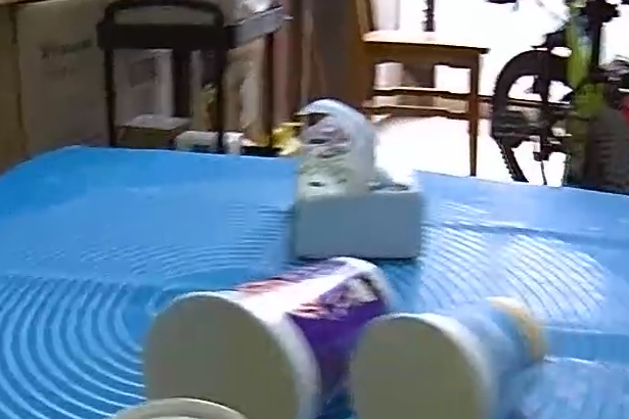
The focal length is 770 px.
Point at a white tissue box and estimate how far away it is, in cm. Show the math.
Location: (379, 226)
Opposite edges: (291, 222), (422, 218)
Size in the image = sqrt((422 - 291)^2 + (222 - 218)^2) = 131 px
Physical size: about 9.1 cm
Distance from the camera = focal length * physical size / size in the image = 770 * 9.1 / 131 = 53.5 cm
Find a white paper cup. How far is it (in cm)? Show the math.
Location: (437, 378)
Opposite edges: (353, 404), (522, 376)
Size in the image = sqrt((522 - 353)^2 + (404 - 376)^2) = 171 px
Physical size: about 7.4 cm
Distance from the camera = focal length * physical size / size in the image = 770 * 7.4 / 171 = 33.3 cm
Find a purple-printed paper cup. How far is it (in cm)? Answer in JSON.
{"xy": [266, 350], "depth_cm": 29.2}
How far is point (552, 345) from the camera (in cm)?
43.3
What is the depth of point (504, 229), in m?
0.605
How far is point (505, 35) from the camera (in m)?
2.934
